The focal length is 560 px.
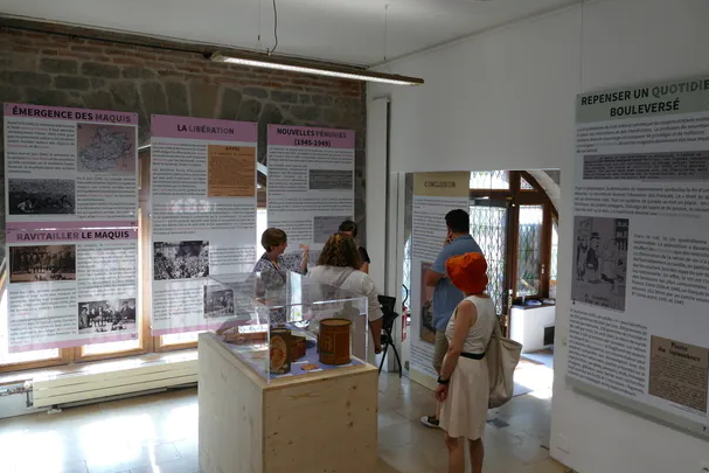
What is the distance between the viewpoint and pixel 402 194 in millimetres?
6020

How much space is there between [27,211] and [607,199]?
464 cm

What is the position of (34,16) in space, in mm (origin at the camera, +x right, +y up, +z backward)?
(-2660, 1828, -4708)

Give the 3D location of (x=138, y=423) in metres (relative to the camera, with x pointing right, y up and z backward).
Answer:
(-1.85, -1.60, -4.90)

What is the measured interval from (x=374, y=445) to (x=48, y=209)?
3543mm

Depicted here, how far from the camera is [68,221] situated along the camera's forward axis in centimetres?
502

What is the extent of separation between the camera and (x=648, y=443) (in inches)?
140

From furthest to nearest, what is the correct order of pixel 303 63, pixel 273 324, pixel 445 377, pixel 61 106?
pixel 61 106, pixel 303 63, pixel 445 377, pixel 273 324

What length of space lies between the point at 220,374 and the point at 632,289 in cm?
266

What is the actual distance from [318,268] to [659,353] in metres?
2.29

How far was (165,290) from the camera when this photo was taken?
5.51 m

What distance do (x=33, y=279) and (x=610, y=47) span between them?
4.96 metres

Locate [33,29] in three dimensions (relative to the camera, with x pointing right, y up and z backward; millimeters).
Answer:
(-2739, 1766, -4834)

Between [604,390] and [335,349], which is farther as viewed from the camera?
[604,390]

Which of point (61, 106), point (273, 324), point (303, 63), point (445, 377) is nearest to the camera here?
point (273, 324)

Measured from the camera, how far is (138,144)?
17.4 ft

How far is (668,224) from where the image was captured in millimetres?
3357

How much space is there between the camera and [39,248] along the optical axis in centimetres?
494

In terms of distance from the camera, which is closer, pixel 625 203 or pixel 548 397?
pixel 625 203

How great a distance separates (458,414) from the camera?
332 centimetres

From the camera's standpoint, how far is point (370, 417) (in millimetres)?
3185

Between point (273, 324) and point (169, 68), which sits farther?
point (169, 68)

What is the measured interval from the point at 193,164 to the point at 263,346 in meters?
3.04
